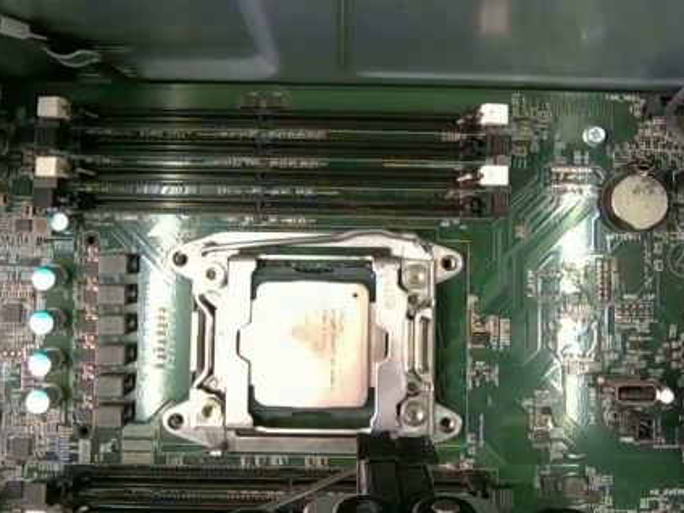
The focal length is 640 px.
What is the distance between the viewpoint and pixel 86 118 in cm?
22.2

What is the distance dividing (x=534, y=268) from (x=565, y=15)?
9.4 centimetres

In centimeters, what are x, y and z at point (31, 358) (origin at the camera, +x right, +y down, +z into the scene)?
(-10.5, 3.5, 22.0)

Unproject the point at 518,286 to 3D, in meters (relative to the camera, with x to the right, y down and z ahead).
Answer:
(0.063, 0.010, 0.227)

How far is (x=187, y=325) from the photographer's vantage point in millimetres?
228

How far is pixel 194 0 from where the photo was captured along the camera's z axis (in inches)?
6.48

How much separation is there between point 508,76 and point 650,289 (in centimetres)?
9.2

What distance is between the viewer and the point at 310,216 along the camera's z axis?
227 mm

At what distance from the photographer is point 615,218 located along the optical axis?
222 mm

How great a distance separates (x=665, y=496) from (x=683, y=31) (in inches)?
6.25

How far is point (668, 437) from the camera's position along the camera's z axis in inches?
8.93

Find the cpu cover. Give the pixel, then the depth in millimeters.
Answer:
(223,325), 222 millimeters

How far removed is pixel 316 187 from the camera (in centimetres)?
22.7

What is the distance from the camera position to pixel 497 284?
0.23m

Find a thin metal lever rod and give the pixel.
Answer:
[310,487]

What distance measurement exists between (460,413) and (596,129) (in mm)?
113
